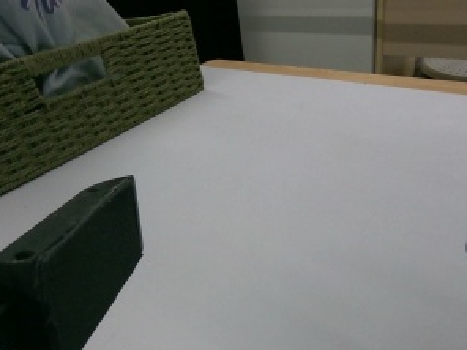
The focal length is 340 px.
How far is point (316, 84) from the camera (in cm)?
50.7
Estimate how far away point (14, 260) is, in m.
0.057
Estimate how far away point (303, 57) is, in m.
1.738
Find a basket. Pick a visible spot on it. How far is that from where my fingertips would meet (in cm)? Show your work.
Where the fingertips would meet: at (299, 191), depth ≈ 11.2 cm
Basket: at (13, 131), depth ≈ 35.0 cm
Forward = object depth − fingertip depth = 35.0 − 11.2 = 23.8 cm
Right of the fingertips ≈ -27.5 cm
Down from the fingertips ≈ -4.4 cm
Distance = √(forward² + right² + down²) = √(23.8² + (-27.5)² + (-4.4)²) = 36.6 cm
